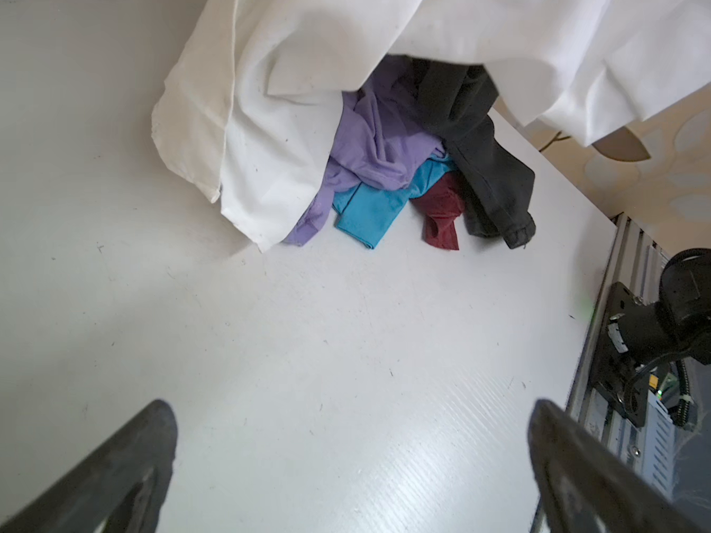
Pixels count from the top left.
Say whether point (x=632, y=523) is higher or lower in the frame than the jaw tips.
lower
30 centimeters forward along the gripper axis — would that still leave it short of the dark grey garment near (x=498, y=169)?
yes
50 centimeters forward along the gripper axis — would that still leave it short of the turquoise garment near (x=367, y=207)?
no
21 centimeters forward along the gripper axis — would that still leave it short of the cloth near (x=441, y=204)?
yes
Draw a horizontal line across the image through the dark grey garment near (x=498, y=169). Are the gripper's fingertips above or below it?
below
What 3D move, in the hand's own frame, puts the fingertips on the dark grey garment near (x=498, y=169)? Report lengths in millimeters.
189 millimeters right / 64 millimeters down / 366 millimeters forward
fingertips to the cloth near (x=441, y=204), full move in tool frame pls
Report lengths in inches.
4.5 inches right / 3.8 inches down / 13.4 inches forward
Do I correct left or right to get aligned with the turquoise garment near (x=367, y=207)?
right
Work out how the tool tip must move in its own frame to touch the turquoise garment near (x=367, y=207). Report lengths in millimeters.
19 millimeters right / 81 millimeters down / 298 millimeters forward
